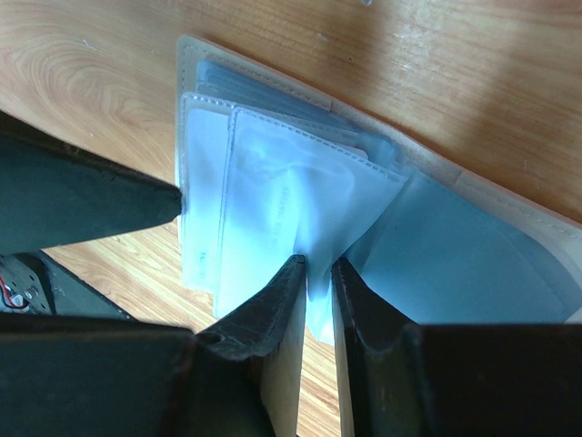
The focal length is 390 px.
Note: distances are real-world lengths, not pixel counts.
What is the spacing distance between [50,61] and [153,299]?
149 mm

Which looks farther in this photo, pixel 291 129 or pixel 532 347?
pixel 291 129

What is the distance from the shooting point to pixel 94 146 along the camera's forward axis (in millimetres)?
207

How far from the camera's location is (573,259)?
0.329 ft

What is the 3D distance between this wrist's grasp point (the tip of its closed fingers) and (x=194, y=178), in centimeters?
5.3

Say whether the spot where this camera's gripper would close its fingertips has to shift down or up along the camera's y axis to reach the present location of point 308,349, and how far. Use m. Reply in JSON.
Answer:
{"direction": "down", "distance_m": 0.048}

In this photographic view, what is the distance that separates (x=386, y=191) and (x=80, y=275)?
279mm

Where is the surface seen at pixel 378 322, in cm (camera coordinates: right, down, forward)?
(1.8, 2.2, 8.0)

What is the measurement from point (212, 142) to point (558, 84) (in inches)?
4.05

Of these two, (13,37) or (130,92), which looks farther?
(13,37)

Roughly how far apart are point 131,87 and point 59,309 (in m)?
0.285

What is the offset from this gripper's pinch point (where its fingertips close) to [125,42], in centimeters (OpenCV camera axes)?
(-7.0, -8.6, 0.6)

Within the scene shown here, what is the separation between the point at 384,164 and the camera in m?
0.114

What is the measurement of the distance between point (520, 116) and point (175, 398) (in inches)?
3.87

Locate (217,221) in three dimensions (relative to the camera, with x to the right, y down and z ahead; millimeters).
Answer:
(-28, 1, 156)

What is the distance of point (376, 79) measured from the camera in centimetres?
10.8

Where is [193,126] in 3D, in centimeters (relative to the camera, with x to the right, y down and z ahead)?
(-3.4, -3.2, 13.8)

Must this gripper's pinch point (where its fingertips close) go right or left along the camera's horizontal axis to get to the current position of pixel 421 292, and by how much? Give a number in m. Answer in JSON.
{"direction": "right", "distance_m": 0.038}

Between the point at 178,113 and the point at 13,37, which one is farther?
the point at 13,37

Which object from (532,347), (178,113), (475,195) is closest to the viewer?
(532,347)

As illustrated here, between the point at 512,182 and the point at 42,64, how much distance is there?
21.2cm

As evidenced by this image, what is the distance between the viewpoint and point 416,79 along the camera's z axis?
10.2 cm

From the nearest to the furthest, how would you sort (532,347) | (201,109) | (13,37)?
(532,347) → (201,109) → (13,37)

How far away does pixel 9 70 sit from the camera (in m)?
0.213

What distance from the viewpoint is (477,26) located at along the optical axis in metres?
0.088

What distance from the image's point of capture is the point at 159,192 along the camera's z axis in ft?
0.424

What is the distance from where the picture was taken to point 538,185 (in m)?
0.098
